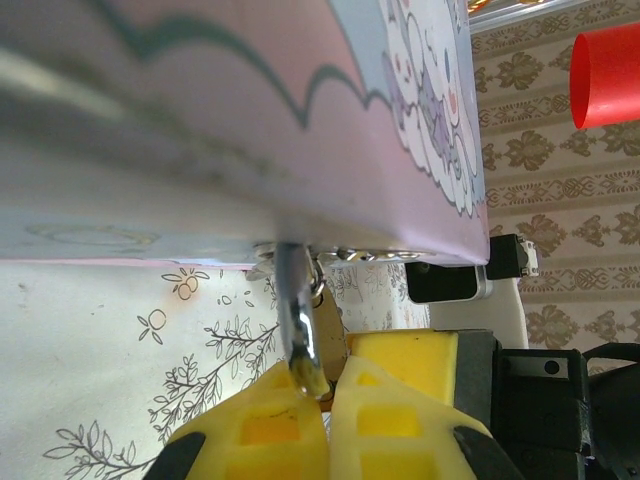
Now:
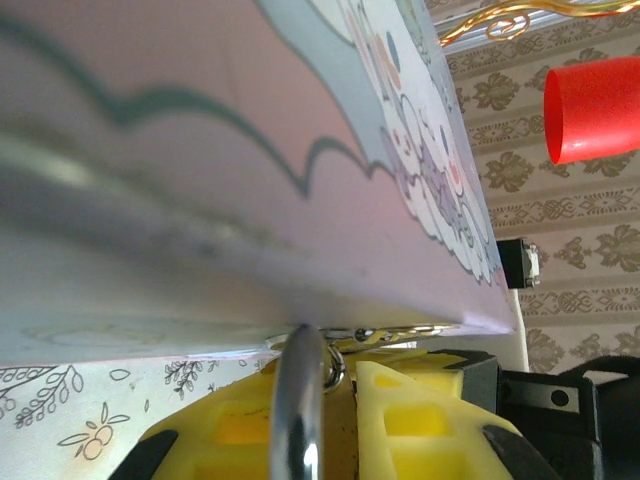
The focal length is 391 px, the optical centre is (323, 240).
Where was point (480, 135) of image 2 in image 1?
[502, 114]
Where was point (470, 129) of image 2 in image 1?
[492, 107]
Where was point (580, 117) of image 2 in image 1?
[609, 79]
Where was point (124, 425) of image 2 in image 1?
[208, 284]
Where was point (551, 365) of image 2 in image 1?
[565, 340]
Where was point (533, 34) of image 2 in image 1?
[559, 13]
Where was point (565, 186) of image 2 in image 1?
[586, 165]
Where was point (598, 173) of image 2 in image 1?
[620, 152]
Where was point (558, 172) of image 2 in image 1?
[579, 151]
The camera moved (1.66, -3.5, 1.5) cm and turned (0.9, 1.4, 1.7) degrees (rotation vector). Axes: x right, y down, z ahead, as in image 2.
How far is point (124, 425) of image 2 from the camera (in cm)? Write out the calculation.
Match in image 1: (208, 284)
Lens distortion: small
Corrected for the turn = (208, 284) rotated by (-0.9, -1.4, -1.7) degrees = (199, 294)
Parallax in y = 294 - 425 = -131 px
Pixels from centre = 294 - 240 = 54 px
Depth = (focal length × move down - pixels from centre × move ahead) / parallax = (391 × (-3.5) - 54 × 1.5) / (-131) = (-1368.5 - 81) / (-131) = -1449.5 / (-131) = 11.1 cm
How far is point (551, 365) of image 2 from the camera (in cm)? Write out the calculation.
Match in image 1: (565, 340)
Lens distortion: small
Corrected for the turn = (565, 340) rotated by (-0.9, -1.4, -1.7) degrees = (556, 338)
Parallax in y = 338 - 365 = -27 px
Pixels from centre = 338 - 240 = 98 px
Depth = (focal length × move down - pixels from centre × move ahead) / parallax = (391 × (-3.5) - 98 × 1.5) / (-27) = (-1368.5 - 147) / (-27) = -1515.5 / (-27) = 56.1 cm
